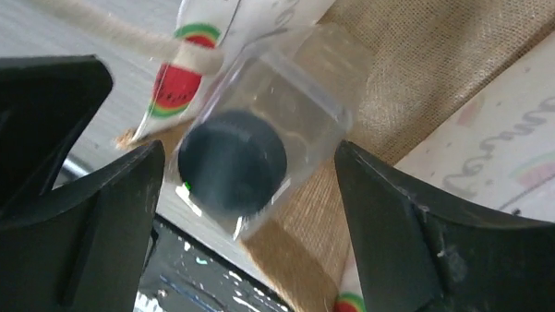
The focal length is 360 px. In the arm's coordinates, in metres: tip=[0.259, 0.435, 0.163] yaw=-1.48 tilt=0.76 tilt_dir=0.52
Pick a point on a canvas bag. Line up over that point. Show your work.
Canvas bag: pixel (451, 0)
Going straight down, the gripper lands at: (249, 149)
Error right in the image ≈ 0.084 m
Error up in the image ≈ 0.068 m
Image right, in the arm's axes = (cos(yaw), sin(yaw)) = (cos(-1.48), sin(-1.48)) = (0.091, -0.996)
Image up, in the arm's axes = (-sin(yaw), cos(yaw)) = (0.996, 0.091)
Move = error right · image right + error up · image up = 0.084 · (0.091, -0.996) + 0.068 · (0.996, 0.091) = (0.075, -0.077) m
Target = tip + move = (0.259, 0.435) + (0.075, -0.077) = (0.334, 0.358) m
Length of the move = √(0.075² + (-0.077)²) = 0.107 m
Lined up already (within 0.02 m)? 0.107 ≥ 0.02, so no
